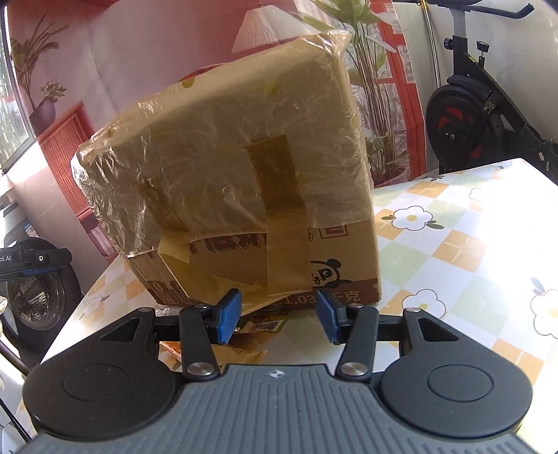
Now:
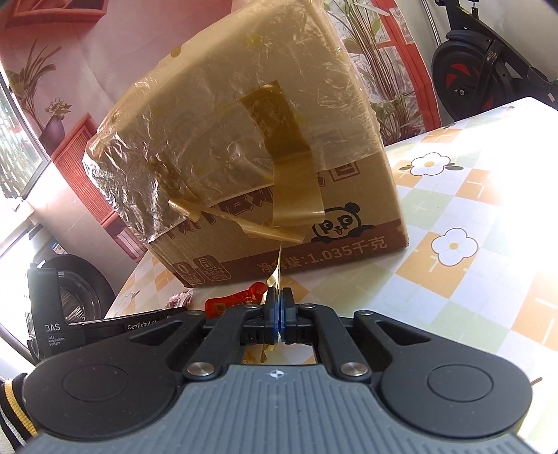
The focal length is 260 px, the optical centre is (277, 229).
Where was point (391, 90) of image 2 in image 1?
[383, 127]
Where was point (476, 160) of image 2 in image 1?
[457, 220]
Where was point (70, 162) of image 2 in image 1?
[55, 148]
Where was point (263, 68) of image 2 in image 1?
[274, 120]
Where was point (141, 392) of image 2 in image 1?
on the gripper
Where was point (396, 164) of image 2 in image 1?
[379, 212]
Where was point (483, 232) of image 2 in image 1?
[453, 296]
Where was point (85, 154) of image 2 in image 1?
[75, 157]
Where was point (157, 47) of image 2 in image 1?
[162, 46]
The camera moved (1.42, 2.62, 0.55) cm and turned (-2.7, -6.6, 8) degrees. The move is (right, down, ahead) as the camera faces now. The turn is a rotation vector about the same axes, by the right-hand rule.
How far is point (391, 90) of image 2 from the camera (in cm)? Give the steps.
In image 1: (383, 127)
Lens distortion: too large to triangulate
Depth ≈ 72.0 cm
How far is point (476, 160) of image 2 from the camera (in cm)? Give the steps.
In image 1: (457, 220)
Lens distortion: too large to triangulate
Depth ≈ 23.2 cm
